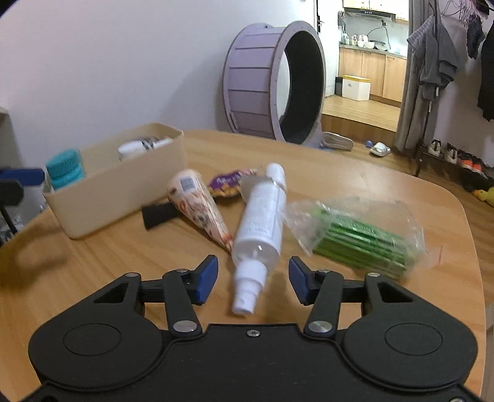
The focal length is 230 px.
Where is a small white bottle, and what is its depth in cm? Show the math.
Pixel: (256, 250)
Edge pixels: (236, 234), (280, 244)
Size in the image = sqrt((280 - 236)**2 + (244 - 234)**2) = 45 px
Physical size ~ 3.6 cm
Distance from the camera = focal length * physical size / size in the image = 230 * 3.6 / 45 = 18.4 cm
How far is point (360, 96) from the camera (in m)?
2.54
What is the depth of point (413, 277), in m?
0.16
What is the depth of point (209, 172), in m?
0.33
